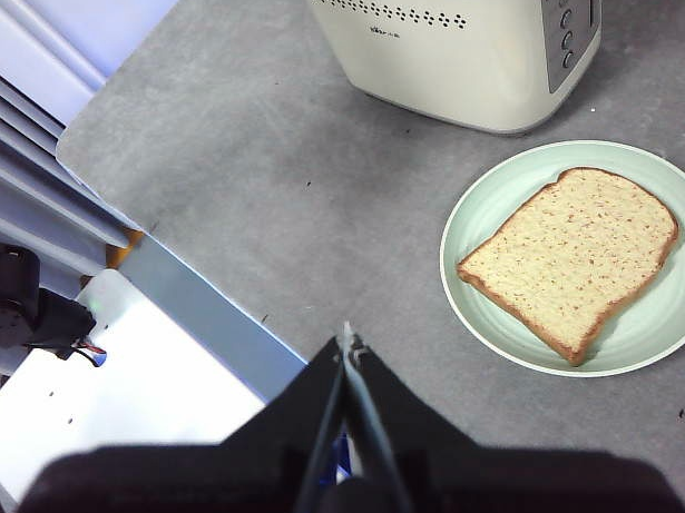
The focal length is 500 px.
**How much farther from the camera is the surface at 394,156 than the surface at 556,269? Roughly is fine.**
14 cm

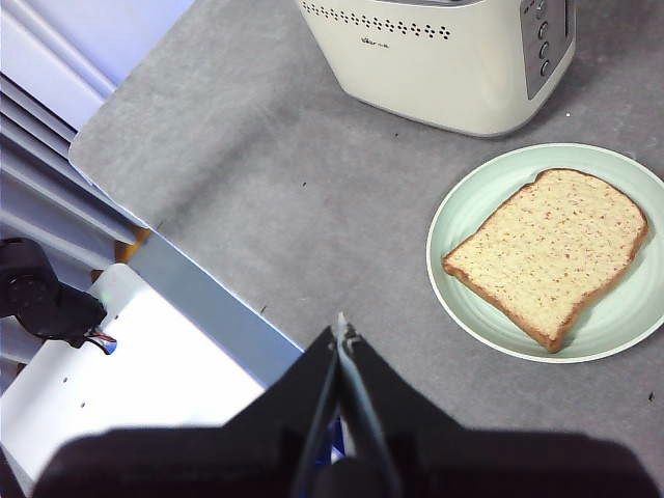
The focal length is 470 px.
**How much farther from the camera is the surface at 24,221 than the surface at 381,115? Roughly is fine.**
91 cm

